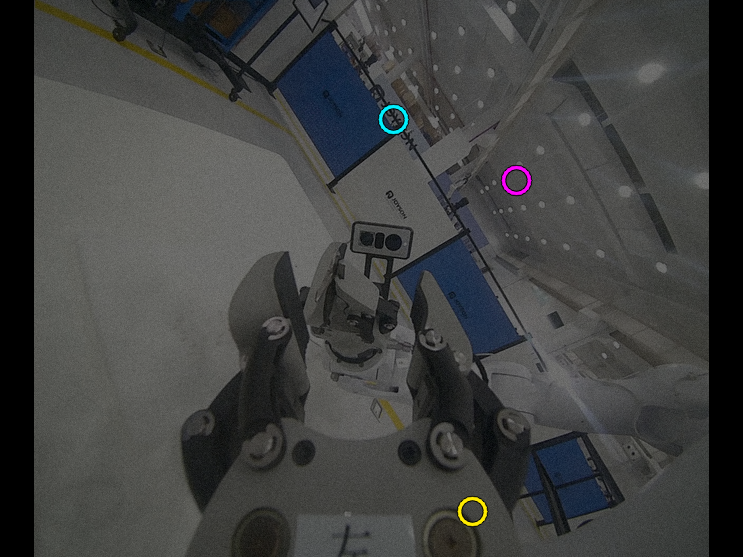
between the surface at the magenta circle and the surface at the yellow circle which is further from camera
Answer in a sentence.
The surface at the magenta circle, it's more distant.

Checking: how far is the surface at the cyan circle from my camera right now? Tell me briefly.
Somewhere near 2.89 m.

